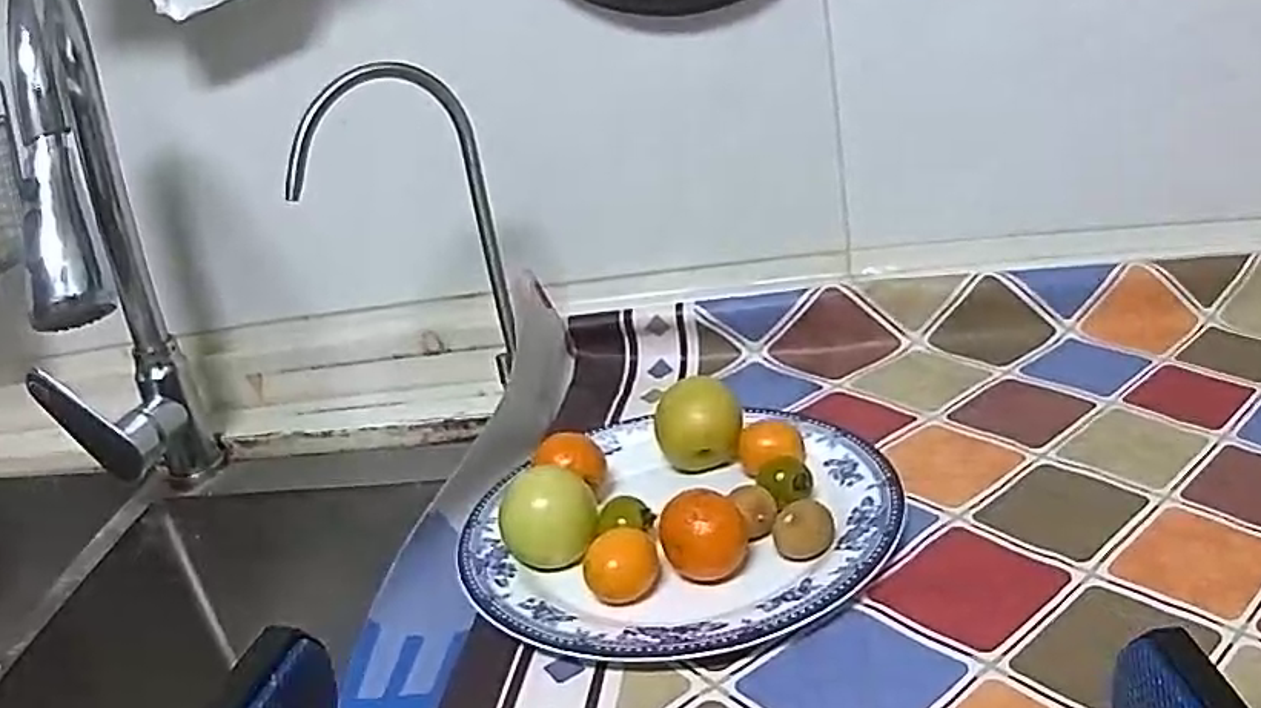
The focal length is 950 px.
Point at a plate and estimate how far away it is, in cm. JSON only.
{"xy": [687, 622], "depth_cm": 39.9}
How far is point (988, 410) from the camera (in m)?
0.55
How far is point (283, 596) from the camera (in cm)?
49.2
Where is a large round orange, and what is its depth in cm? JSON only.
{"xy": [704, 539], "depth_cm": 41.6}
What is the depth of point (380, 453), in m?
0.63
